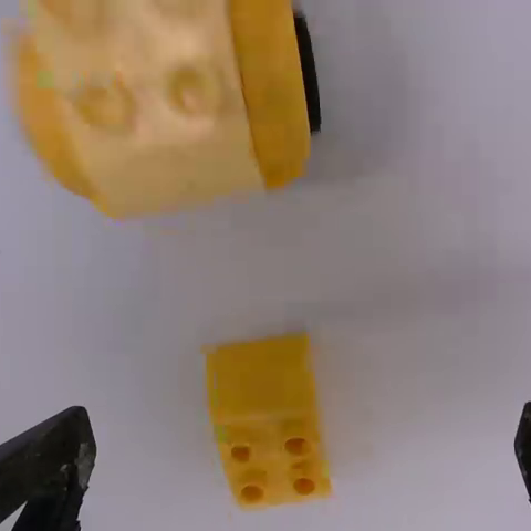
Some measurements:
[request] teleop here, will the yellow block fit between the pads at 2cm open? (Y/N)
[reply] N
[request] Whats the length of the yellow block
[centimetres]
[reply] 5.1cm
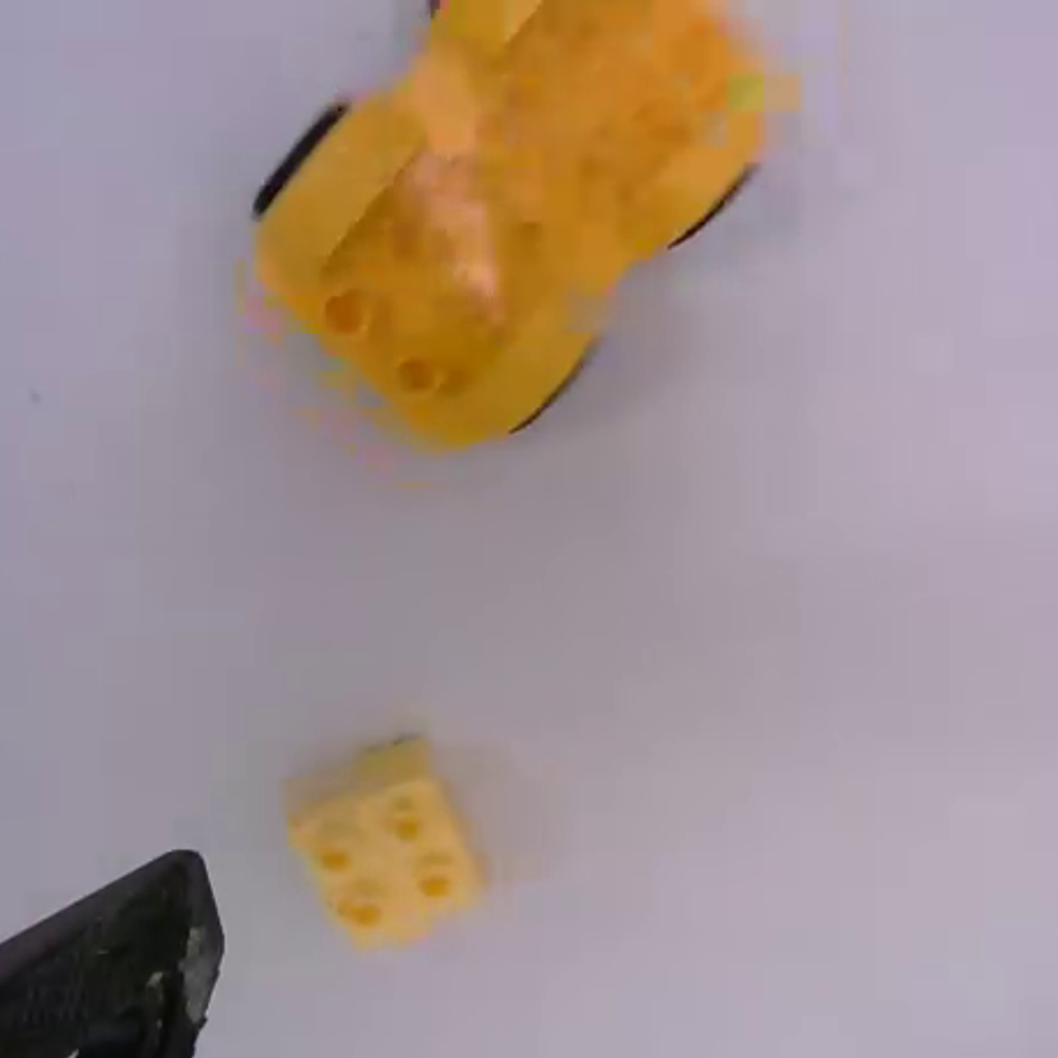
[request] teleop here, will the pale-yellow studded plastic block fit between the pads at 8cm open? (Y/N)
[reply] Y
